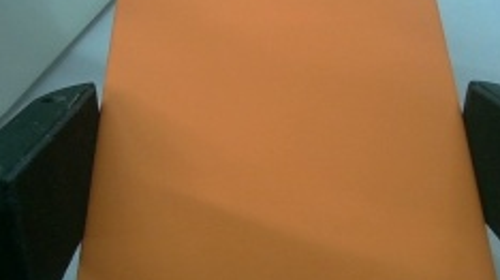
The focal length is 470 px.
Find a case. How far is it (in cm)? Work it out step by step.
Position in the image: (276, 161)
Edge pixels: (101, 119), (460, 119)
Apparent size = 460 - 101 = 359 px
Actual size ≈ 6.8 cm
Distance = focal length · actual size / apparent size = 470 · 6.8 / 359 = 8.9 cm
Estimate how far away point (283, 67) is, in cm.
9.1
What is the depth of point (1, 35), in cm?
24.3
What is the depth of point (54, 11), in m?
0.262
